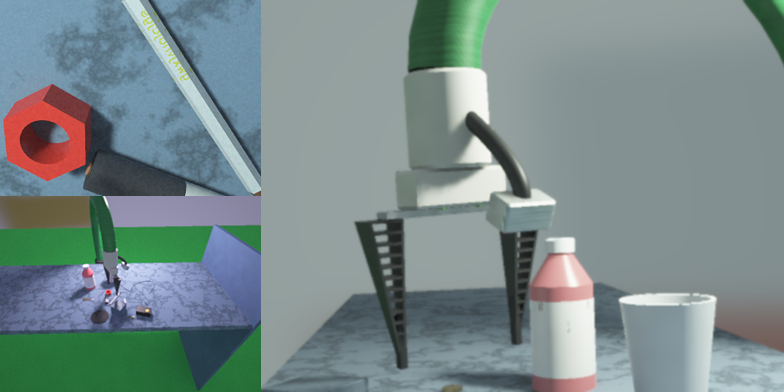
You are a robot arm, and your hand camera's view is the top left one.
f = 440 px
Prompt: Is point (81, 113) less than 10 cm out from the lens? Write 1 for yes and 0 for no.
Response: 0

Prompt: Let me know the depth of the nut at (40, 149).
Response: About 19.0 cm

Prompt: What's the camera depth reading for the battery at (159, 194)?
Response: About 18.5 cm

Prompt: what is distance of point (83, 48) to the camera
Response: About 17.8 cm

Prompt: Point (147, 22) or point (195, 154): which one is farther away from the camera?
Response: Point (195, 154)

Prompt: Range to point (155, 110)?
Response: About 18.8 cm

Prompt: Which has the larger distance to the camera, point (107, 144) or point (192, 10)?
Response: Point (107, 144)

Prompt: What's the range from the camera to the pencil at (185, 78)?
Response: About 17.2 cm

